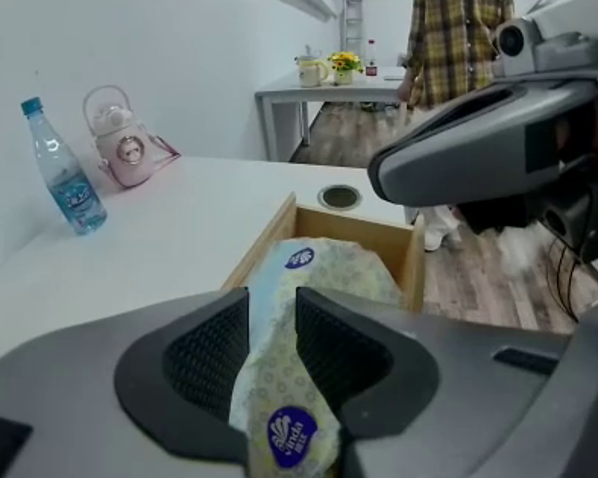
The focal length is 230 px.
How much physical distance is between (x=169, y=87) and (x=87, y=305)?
0.632m

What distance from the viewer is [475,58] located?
0.578 m

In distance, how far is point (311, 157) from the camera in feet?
6.297

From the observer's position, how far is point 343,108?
2.826 meters

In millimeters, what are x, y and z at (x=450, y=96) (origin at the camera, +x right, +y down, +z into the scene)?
(558, -471, 641)

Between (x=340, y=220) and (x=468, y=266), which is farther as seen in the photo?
(x=468, y=266)

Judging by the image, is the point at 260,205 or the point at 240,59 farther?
the point at 240,59

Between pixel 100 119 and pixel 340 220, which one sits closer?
pixel 340 220

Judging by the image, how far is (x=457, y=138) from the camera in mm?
70

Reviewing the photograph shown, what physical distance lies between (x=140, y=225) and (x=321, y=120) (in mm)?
2683

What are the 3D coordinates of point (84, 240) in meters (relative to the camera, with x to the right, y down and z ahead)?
(-0.341, 0.023, 0.285)

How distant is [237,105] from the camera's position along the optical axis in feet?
2.943

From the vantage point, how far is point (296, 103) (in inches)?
67.66

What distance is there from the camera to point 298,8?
4.448ft

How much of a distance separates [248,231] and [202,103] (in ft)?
2.180

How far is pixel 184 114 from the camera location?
2.006 feet

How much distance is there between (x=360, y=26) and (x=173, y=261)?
15.369 ft
